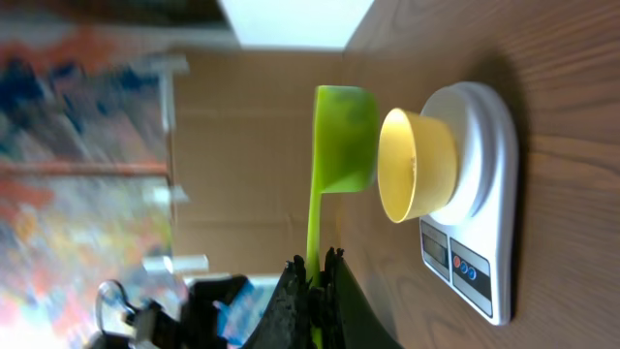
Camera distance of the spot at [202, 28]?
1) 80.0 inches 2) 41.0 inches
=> 2)
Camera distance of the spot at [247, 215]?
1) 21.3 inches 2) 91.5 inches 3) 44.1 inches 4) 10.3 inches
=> 3)
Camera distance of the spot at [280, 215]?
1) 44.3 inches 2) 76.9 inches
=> 1)
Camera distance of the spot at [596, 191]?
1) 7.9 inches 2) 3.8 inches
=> 1)
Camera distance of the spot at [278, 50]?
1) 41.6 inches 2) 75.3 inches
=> 1)
